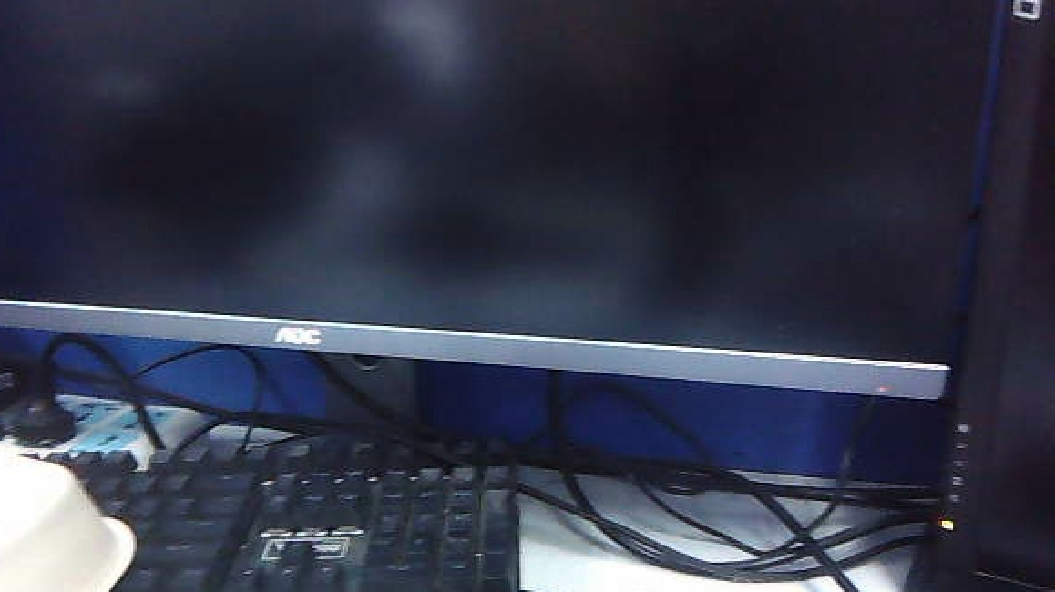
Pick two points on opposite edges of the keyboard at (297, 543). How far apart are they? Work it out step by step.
Actual span ≈ 19.2 cm
Opposite edges: (138, 545), (517, 542)
Span in the image = √((517 - 138)² + (545 - 542)²) = 379 px
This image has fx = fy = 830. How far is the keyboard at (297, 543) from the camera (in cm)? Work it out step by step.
Distance from the camera = focal length · actual span / span in the image = 830 · 19.2 / 379 = 42.0 cm
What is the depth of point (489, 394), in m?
0.568
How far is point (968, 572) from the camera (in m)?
0.399
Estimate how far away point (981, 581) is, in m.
0.409
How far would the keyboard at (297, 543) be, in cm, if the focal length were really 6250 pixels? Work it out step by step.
Distance from the camera = focal length · actual span / span in the image = 6250 · 19.2 / 379 = 316.6 cm
